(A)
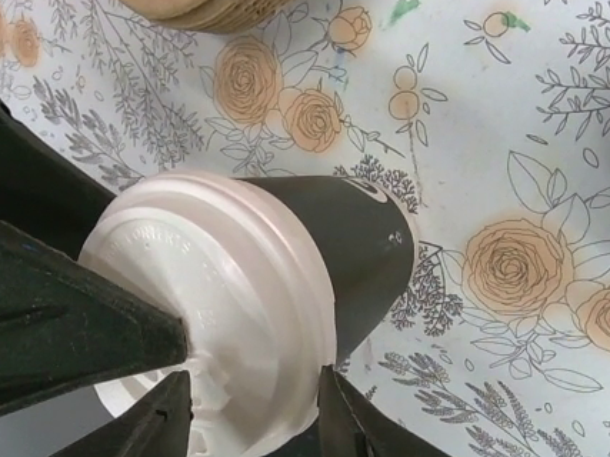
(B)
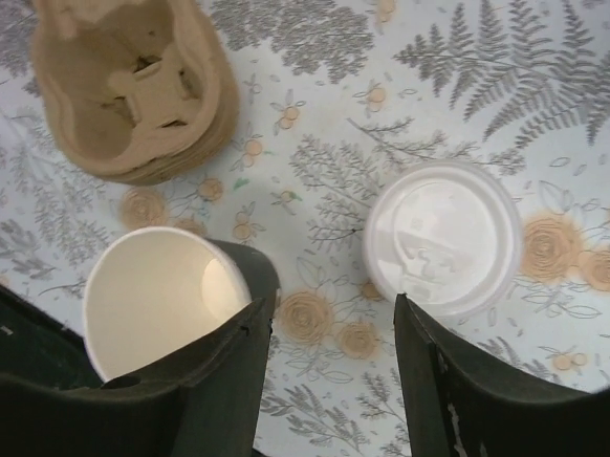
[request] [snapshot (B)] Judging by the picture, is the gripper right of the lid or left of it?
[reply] left
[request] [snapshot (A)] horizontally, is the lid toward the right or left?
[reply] left
